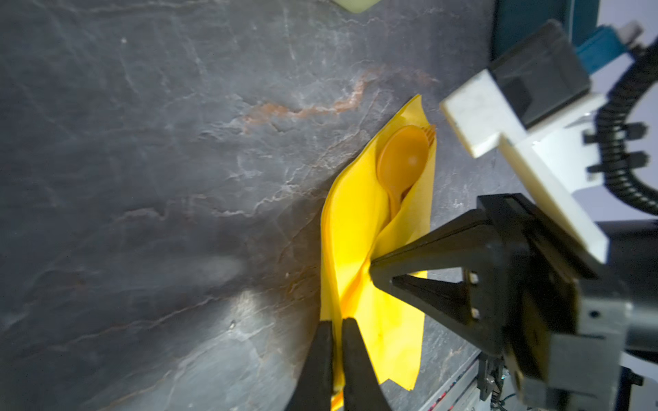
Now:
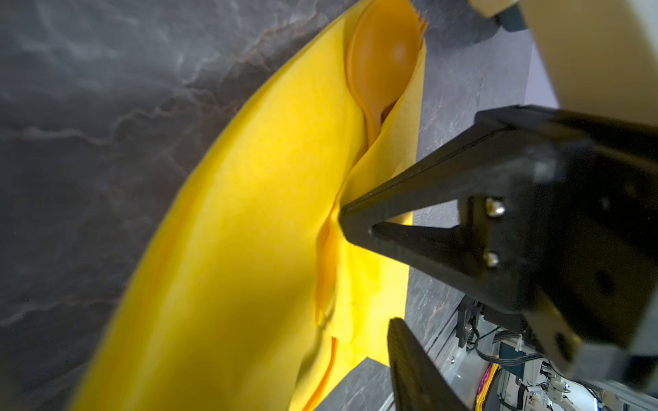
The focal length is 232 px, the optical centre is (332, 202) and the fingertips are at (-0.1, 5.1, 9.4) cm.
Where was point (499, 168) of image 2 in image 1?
[472, 253]
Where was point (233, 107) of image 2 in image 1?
[308, 192]
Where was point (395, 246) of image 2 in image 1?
[409, 294]
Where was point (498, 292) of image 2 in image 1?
[482, 338]
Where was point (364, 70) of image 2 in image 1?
[388, 169]
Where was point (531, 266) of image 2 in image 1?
[500, 321]
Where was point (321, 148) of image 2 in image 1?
[357, 221]
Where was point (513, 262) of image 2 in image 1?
[489, 317]
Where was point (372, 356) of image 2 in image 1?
[392, 378]
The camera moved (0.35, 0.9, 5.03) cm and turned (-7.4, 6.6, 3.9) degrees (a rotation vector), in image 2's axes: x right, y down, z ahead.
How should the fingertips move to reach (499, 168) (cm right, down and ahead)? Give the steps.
In image 1: (472, 253)
Lens distortion: small
Without the rotation = (472, 253) rotated by (7.4, -6.6, -3.9) degrees = (438, 212)
Disparity in x = 438 - 499 = -61 px
Pixels from centre = 438 - 332 = 106 px
Depth = (focal length * move right - pixels from centre * move ahead) / disparity = (232 * 0.35 - 106 * 5.03) / (-61) = (81.2 - 533.18) / (-61) = -451.98 / (-61) = 7.4 cm
Right of the camera = (x - centre x) * depth / focal length = (499 - 332) * 7.4 / 232 = 5.3 cm
Down from the camera = (y - centre y) * depth / focal length = (168 - 202) * 7.4 / 232 = -1.1 cm
From the fingertips = (right, down, depth) - fingertips = (5.3, -1.1, 7.4) - (-0.1, 5.1, 9.4) = (5.4, -6.2, -2.0) cm
Would the fingertips close on that exact spot? no
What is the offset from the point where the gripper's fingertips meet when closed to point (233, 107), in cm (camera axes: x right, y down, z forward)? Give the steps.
In image 1: (308, 192)
Lens distortion: small, but non-square pixels can throw off triangulation
Estimated depth: about 7.7 cm
Right of the camera: about -3.3 cm
Down from the camera: about -2.9 cm
From the fingertips = (right, down, depth) - fingertips = (-3.3, -2.9, 7.7) - (-0.1, 5.1, 9.4) = (-3.2, -8.0, -1.7) cm
Would the fingertips close on that exact spot? no
